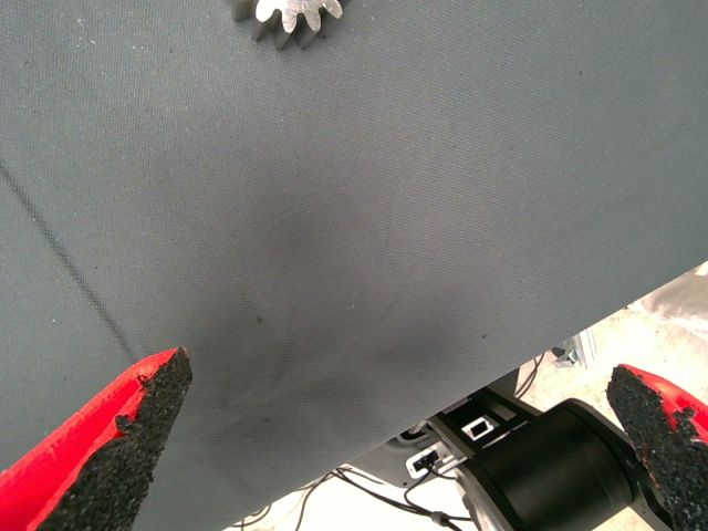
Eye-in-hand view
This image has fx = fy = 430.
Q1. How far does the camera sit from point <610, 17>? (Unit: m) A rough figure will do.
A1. 0.19

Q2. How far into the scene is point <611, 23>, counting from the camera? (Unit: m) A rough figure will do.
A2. 0.19

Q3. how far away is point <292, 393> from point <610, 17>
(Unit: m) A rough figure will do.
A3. 0.22

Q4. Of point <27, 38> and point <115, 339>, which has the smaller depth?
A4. point <27, 38>

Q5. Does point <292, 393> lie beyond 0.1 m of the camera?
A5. Yes

